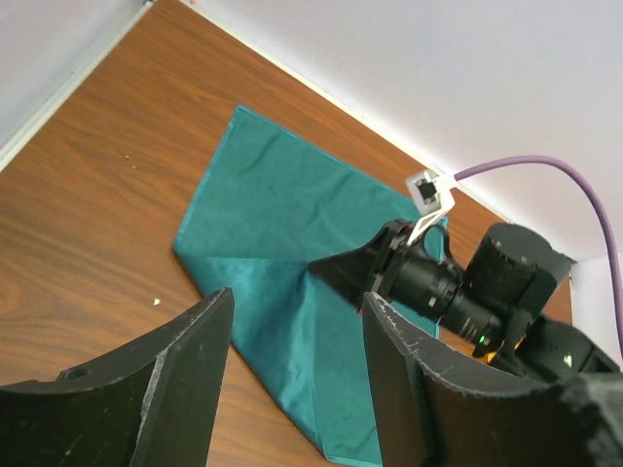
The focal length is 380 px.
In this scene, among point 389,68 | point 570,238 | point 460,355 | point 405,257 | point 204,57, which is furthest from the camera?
point 570,238

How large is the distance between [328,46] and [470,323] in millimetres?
552

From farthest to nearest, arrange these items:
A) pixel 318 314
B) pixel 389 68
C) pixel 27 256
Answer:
pixel 389 68, pixel 318 314, pixel 27 256

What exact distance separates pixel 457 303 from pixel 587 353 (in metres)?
0.11

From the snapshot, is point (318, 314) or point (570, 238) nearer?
point (318, 314)

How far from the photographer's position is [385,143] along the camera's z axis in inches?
30.98

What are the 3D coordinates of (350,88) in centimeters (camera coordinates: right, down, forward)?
(6.5, -29.3, 74.5)

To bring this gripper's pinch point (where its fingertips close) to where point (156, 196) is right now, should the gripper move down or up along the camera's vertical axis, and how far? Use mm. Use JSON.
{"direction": "up", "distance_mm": 80}

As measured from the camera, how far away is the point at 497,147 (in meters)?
0.77

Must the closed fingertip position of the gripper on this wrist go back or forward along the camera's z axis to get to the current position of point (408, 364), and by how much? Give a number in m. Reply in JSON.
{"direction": "back", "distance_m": 0.068}

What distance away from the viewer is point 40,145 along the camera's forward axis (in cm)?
46.6

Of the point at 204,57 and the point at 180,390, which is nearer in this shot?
the point at 180,390

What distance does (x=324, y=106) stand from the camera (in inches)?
28.89

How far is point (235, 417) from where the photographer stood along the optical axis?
47.2 centimetres

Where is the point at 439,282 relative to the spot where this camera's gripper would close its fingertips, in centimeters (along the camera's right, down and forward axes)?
(12.5, 2.0, 21.5)

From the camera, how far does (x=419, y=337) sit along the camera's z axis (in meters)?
0.10

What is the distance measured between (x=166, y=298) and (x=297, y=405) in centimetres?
22.6

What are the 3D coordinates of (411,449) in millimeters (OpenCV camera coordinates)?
(19, 44, 77)

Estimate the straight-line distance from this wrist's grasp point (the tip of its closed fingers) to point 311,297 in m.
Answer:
0.44

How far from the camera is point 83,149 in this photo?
0.49 m

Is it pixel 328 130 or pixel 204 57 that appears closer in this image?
pixel 204 57

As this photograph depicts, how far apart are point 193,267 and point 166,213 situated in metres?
0.08

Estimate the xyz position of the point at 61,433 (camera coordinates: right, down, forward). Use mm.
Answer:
(-35, 27, 51)

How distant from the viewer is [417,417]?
73 millimetres

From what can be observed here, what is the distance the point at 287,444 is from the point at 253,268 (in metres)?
0.24

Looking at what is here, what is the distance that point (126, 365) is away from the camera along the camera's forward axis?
0.250ft

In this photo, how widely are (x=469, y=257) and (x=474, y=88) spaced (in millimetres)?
335
